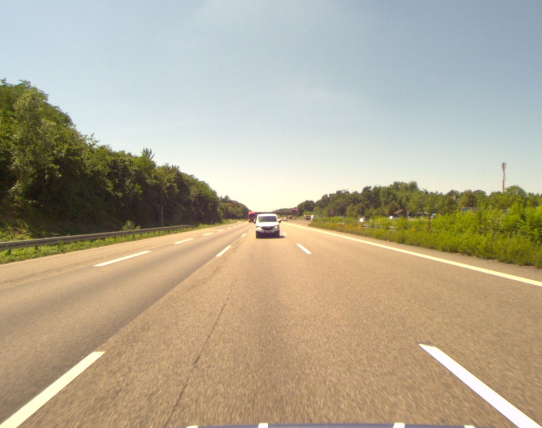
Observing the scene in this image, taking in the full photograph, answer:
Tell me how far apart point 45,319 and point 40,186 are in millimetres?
25622

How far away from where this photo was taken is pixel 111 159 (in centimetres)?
3946

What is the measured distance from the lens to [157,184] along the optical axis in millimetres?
53196

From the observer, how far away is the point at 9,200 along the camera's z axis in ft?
83.7

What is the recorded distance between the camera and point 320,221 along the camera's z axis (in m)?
58.6

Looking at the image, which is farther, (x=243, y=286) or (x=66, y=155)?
(x=66, y=155)

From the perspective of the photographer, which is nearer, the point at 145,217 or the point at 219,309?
the point at 219,309

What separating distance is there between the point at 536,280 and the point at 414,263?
12.7 feet

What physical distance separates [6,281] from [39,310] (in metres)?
4.77

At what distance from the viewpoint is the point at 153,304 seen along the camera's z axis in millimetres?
7919

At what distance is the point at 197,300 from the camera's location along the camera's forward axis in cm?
809

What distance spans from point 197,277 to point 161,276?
1.18m

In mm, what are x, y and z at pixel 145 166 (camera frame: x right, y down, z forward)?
(-14718, -5496, 46781)

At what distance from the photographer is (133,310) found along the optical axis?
7289 mm

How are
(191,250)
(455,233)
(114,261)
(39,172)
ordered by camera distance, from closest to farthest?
(114,261) → (455,233) → (191,250) → (39,172)

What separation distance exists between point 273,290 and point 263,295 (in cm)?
55

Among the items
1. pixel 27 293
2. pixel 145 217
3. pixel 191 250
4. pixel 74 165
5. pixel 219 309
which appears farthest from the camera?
pixel 145 217

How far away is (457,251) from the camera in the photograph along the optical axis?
14.6m

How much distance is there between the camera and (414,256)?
15217mm

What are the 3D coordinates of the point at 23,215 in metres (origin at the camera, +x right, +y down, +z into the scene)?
(-16.22, 0.09, 25.93)

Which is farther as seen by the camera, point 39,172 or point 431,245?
point 39,172

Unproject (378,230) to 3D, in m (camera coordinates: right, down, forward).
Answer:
(7.42, 1.17, 28.07)

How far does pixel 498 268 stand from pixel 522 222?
9.43 feet
